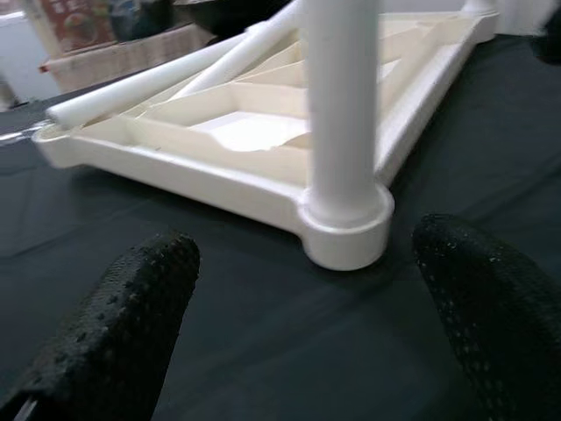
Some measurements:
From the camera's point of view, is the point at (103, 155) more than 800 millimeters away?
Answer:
Nope
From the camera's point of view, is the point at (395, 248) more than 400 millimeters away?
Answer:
Nope
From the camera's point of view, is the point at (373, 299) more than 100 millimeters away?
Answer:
Yep
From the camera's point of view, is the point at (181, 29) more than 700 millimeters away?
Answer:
Yep
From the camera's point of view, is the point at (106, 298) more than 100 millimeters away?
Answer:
Nope
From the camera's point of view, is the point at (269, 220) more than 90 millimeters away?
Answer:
Yep
